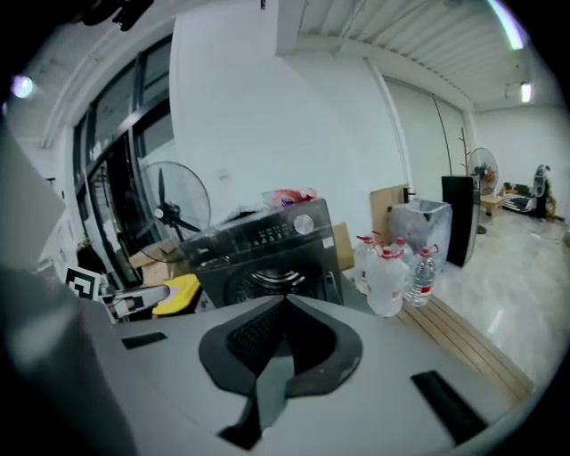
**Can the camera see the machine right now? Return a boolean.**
true

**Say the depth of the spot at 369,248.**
Its depth is about 93.2 cm.

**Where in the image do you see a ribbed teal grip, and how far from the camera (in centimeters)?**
No ribbed teal grip in view, so I can't say.

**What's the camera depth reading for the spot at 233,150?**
Looks like 101.4 cm.

